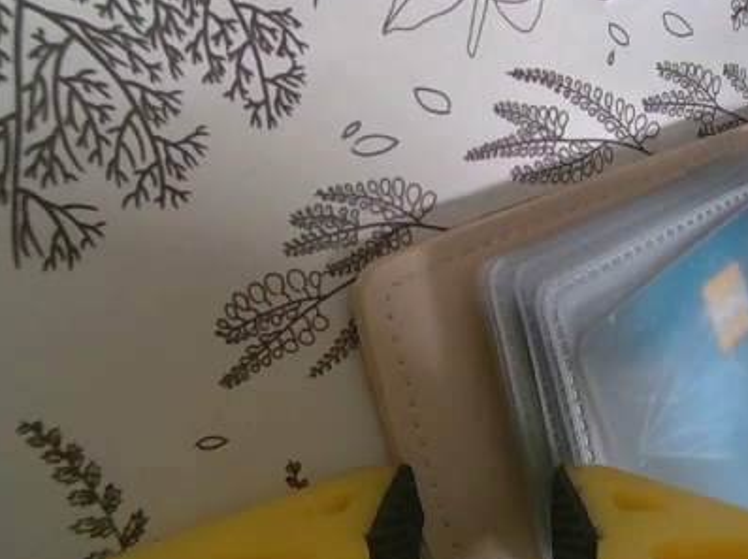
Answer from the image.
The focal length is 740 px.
how far up or down should you move the gripper, in its own frame, to line up on the blue card? up by 7 millimeters
what in-plane offset gets the end effector aligned with the tan card holder seen at (419, 311) in the wrist cam view left by 9 millimeters, then up by 21 millimeters
What's the lateral misalignment of the blue card relative to the jaws? right by 35 millimeters
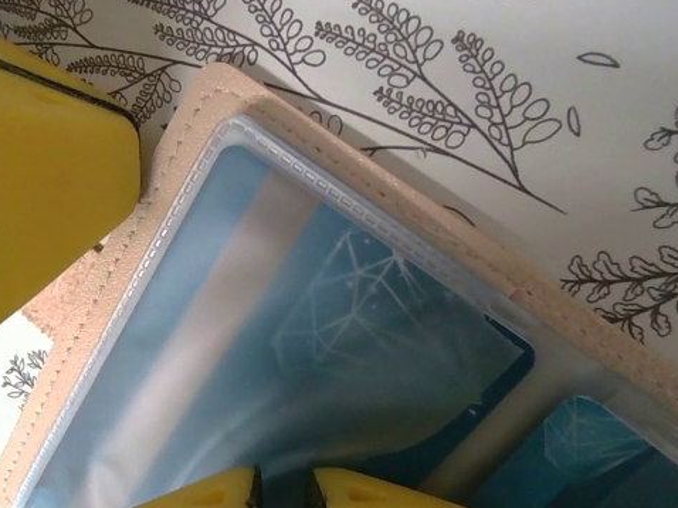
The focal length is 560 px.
how far up or down should you move the gripper, in its own frame, to line up on the blue VIP card seen at (585, 483)? up by 15 millimeters
What's the lateral misalignment of the blue VIP card seen at (585, 483) relative to the jaws? right by 40 millimeters
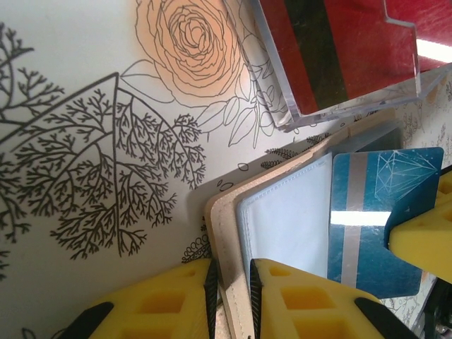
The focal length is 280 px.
how far up or down should you move the gripper, in its own frame, to line up on the blue card seen at (382, 188)? up by 5 millimeters
What's the lateral misalignment of the blue card seen at (382, 188) relative to the jaws? right by 73 millimeters
